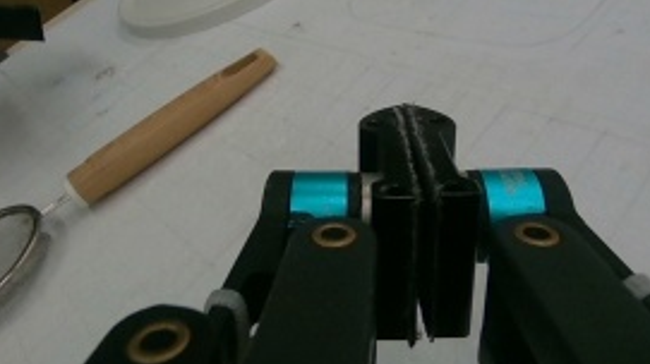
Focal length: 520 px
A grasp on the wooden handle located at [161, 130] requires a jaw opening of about 0.8 inches.
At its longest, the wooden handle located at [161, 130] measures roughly 4.6 inches.
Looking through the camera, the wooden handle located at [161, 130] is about 10.4 inches away.
